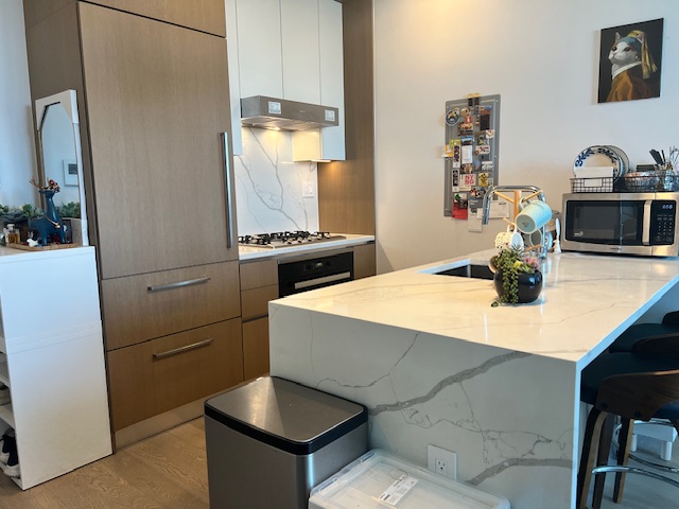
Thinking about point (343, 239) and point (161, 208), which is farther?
point (343, 239)

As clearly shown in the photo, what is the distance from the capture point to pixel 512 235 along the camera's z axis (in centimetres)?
174

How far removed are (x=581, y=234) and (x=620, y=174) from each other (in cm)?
43

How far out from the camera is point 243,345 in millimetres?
3090

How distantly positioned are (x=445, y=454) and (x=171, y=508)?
132 cm

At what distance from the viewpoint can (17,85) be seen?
267 centimetres

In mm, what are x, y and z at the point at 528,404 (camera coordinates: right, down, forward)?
(441, 349, 1176)

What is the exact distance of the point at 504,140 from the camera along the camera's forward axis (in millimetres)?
3332

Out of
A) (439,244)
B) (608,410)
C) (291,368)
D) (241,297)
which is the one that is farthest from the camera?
(439,244)

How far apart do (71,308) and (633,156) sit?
3046mm

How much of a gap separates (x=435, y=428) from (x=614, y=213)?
1.79m

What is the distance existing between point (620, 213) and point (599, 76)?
36.1 inches

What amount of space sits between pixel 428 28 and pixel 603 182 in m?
1.73

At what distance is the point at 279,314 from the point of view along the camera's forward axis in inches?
67.9

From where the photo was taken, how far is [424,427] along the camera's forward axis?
139cm

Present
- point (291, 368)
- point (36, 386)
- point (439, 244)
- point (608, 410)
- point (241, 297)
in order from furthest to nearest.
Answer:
1. point (439, 244)
2. point (241, 297)
3. point (36, 386)
4. point (291, 368)
5. point (608, 410)

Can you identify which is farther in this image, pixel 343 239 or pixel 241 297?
pixel 343 239

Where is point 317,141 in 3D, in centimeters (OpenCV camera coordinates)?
(-17, -87, 389)

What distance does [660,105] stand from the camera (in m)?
2.76

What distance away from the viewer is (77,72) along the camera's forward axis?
7.66 feet

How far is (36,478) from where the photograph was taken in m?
2.26

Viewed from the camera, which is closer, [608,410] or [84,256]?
[608,410]

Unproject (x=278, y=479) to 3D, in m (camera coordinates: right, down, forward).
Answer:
(-0.16, 0.60, 1.33)
